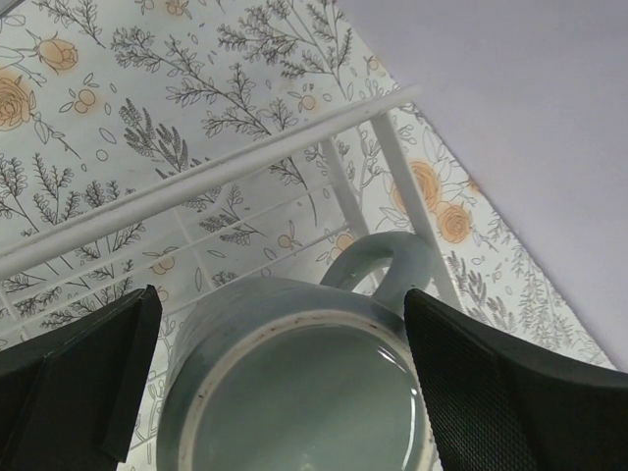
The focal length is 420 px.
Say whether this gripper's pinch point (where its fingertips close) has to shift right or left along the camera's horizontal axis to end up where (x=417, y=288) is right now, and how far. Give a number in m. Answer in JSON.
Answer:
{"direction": "right", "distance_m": 0.047}

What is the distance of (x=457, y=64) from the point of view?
24.8 centimetres

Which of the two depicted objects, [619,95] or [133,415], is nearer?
[133,415]

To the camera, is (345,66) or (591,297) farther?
(591,297)

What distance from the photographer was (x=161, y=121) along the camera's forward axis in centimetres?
23.9

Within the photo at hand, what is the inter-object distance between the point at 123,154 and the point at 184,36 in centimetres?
7.8

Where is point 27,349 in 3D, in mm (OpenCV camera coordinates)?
(-61, 24, 85)

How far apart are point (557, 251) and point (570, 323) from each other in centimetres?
8.2

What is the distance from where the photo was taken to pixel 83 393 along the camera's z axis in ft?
0.296

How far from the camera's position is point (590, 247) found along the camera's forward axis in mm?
291

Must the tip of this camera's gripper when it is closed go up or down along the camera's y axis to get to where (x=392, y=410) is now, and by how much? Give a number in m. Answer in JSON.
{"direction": "down", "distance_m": 0.040}

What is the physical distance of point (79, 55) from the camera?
0.222 metres

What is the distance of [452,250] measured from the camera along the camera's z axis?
1.036 ft

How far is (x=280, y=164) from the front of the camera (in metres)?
0.266

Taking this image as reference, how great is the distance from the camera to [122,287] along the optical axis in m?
0.234

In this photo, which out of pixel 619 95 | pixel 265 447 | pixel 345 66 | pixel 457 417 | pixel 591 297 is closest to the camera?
pixel 457 417

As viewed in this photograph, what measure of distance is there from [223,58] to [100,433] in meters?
0.217

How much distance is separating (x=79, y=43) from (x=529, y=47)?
0.764 ft

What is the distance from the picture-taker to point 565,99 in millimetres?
219

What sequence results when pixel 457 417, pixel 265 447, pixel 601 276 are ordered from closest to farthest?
pixel 457 417 < pixel 265 447 < pixel 601 276

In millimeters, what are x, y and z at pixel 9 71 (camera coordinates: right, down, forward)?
(-160, -87, 210)

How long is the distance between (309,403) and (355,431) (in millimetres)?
20

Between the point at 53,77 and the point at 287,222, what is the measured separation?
0.154 metres

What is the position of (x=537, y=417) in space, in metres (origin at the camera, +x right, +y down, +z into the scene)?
(0.037, 0.030, 0.072)

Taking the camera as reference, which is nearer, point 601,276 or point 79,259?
point 79,259

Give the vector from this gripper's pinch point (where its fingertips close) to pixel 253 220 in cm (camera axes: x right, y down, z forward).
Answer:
(-2.5, -3.0, 11.2)

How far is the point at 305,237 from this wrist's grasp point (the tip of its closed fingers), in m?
0.127
